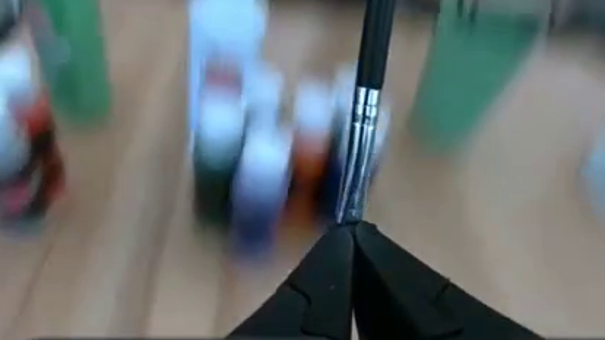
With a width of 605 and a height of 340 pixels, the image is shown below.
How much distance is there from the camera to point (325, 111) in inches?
11.44

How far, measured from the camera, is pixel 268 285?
1.013 ft

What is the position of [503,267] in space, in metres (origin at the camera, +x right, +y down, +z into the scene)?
(0.149, 0.073, 0.353)

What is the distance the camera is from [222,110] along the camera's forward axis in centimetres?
26.6

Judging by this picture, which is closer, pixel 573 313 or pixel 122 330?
pixel 122 330

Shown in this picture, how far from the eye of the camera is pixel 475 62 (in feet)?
1.214

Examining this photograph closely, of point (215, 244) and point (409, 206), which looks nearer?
point (215, 244)

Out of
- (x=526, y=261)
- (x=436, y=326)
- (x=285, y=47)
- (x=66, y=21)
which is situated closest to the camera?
(x=436, y=326)

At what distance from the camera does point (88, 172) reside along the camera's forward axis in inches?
13.47

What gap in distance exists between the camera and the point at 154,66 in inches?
17.25

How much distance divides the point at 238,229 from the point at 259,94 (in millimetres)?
84

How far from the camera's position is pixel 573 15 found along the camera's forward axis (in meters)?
0.657

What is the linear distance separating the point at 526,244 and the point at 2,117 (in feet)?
1.205

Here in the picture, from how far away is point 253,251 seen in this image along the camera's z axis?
0.314m

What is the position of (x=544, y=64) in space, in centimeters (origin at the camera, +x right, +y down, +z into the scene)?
(29.4, -12.8, 57.5)

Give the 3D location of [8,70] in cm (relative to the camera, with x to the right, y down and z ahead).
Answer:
(-16.4, -5.5, 26.1)

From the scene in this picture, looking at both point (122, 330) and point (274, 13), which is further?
point (274, 13)

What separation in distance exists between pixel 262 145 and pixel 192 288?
109 mm

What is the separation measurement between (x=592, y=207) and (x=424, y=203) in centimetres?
16.0

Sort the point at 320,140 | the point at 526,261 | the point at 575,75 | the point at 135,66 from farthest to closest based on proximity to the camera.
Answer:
the point at 575,75 → the point at 135,66 → the point at 526,261 → the point at 320,140

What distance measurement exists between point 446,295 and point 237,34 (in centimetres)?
24.4

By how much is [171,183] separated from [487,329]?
0.314 m

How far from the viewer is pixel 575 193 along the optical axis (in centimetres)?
42.4
